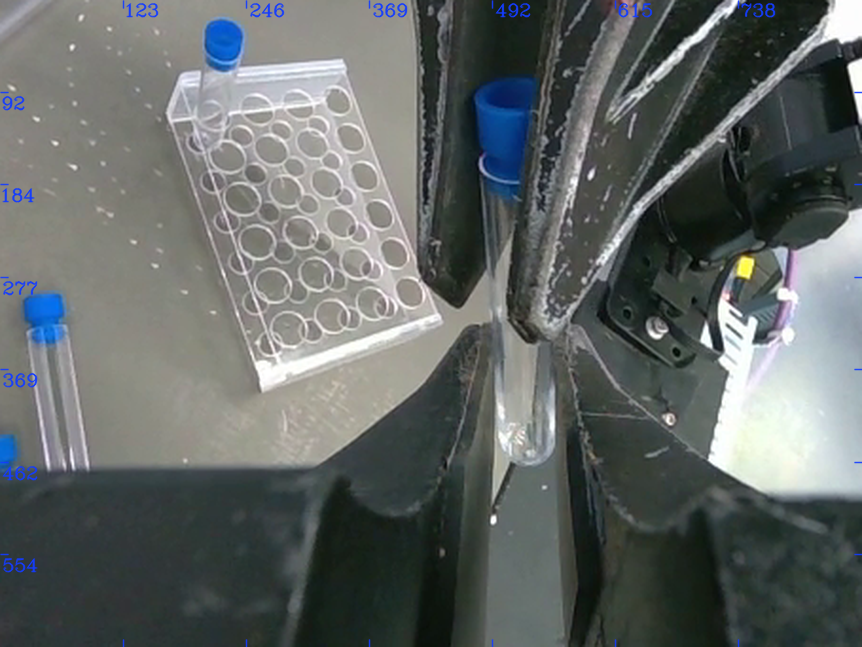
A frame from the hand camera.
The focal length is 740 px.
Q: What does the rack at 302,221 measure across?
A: 9.1 cm
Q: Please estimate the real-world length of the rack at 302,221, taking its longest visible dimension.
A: 13.6 cm
